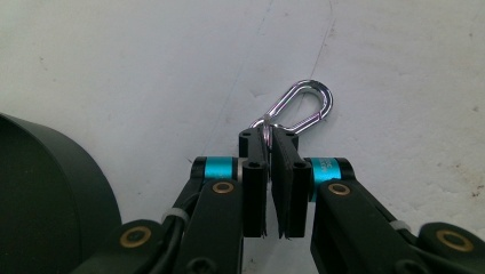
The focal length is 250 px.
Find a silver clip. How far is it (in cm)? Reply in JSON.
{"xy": [307, 86], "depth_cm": 12.8}
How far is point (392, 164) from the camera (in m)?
0.117
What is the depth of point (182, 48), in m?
0.141
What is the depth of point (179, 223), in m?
0.063
